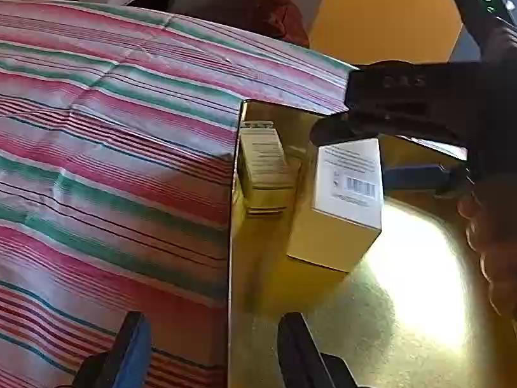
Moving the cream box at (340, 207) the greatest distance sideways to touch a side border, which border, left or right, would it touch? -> left
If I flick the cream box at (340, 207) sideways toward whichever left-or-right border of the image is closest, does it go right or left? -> right
